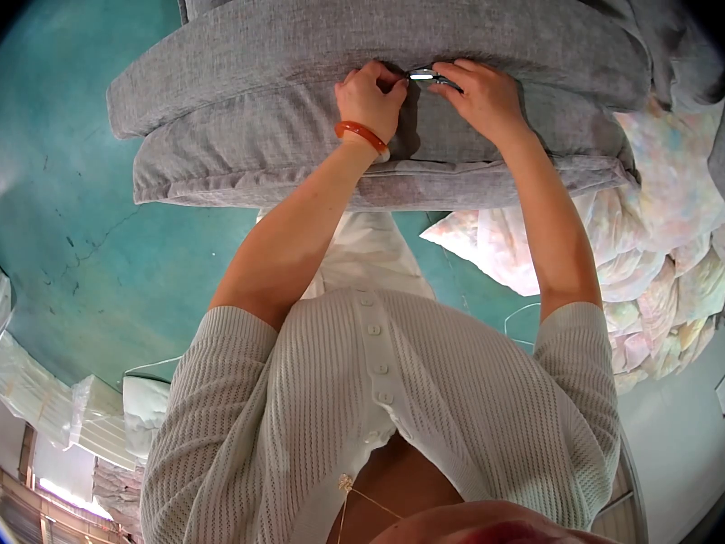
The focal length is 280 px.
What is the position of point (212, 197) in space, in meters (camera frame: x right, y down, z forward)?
(-0.249, -0.127, 0.407)

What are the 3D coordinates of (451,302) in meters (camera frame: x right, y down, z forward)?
(0.573, 0.194, 1.720)

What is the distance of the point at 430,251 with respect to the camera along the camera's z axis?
1.405 metres

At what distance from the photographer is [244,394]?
0.580 ft

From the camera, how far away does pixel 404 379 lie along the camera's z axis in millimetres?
197

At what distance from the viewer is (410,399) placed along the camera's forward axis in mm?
179

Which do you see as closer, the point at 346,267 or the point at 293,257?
the point at 293,257

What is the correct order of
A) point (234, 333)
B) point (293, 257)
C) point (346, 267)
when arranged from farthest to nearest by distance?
point (346, 267), point (293, 257), point (234, 333)

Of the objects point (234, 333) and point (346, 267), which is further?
point (346, 267)

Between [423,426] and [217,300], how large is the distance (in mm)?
201

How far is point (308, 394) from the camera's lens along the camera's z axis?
0.576 ft

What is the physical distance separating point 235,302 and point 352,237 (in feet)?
1.040

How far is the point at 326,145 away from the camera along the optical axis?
0.323 metres

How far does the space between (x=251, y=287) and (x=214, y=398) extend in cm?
10.5

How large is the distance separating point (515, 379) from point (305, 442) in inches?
6.84

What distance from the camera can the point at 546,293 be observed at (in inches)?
11.17

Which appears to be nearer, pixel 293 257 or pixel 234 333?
pixel 234 333

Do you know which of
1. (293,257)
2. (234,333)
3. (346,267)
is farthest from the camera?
(346,267)

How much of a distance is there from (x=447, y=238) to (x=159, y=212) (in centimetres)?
140.6

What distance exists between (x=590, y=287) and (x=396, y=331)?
0.752 feet

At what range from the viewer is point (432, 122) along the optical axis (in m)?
0.295

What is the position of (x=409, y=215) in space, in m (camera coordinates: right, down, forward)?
(0.213, -0.256, 1.234)

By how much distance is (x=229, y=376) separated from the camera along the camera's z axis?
177 mm
